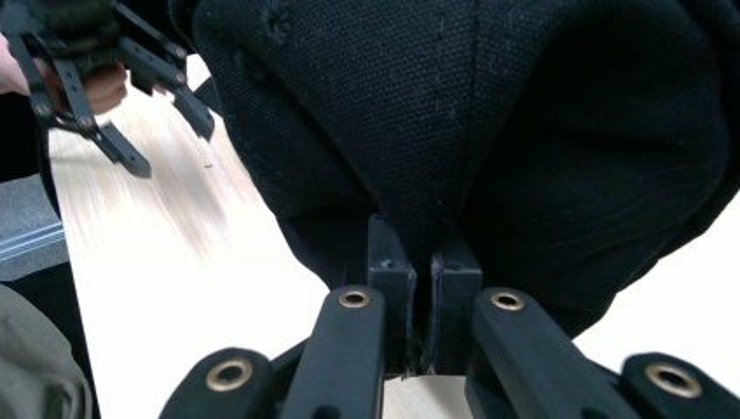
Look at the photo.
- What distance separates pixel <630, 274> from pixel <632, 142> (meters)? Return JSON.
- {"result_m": 0.036}
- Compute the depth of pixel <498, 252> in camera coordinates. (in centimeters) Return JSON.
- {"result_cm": 9.5}
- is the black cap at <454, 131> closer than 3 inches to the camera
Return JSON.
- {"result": true}
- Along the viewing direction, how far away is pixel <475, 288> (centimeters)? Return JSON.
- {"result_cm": 7.5}
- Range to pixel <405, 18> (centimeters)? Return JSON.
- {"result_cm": 6.2}
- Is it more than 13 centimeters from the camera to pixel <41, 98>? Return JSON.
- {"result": true}
